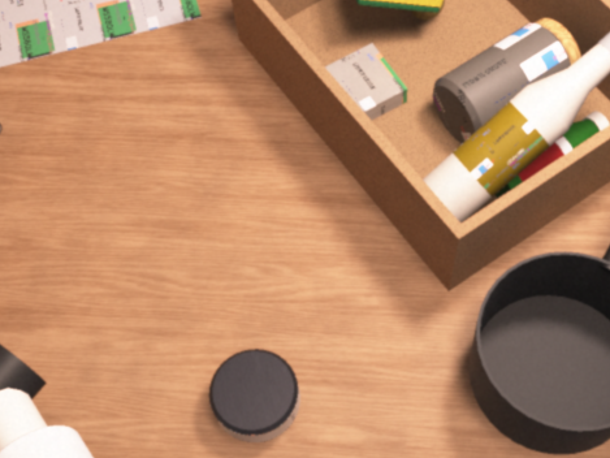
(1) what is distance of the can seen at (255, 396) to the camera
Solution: From where the picture was taken, the can seen at (255, 396) is about 87.7 centimetres away.
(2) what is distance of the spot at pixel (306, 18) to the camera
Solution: From where the picture was taken, the spot at pixel (306, 18) is about 112.0 centimetres away.
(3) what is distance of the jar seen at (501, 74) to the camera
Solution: From where the picture was taken, the jar seen at (501, 74) is about 96.6 centimetres away.
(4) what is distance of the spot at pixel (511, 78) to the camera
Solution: From where the picture was taken, the spot at pixel (511, 78) is about 96.7 centimetres away.
